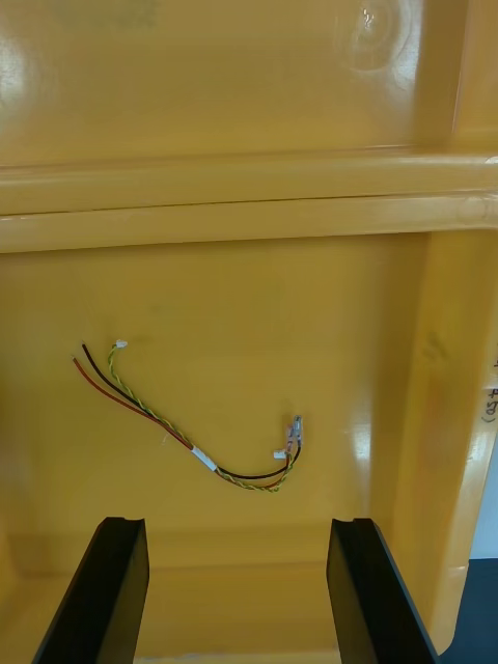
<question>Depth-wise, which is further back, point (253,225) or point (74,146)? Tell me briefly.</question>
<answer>Point (74,146) is further.</answer>
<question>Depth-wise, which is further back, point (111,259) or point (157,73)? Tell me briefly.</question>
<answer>Point (111,259) is further.</answer>
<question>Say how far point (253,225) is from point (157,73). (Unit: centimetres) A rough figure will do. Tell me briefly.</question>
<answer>It's about 10 cm.</answer>
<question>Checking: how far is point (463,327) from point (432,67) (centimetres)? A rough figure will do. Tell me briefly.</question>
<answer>About 13 cm.</answer>
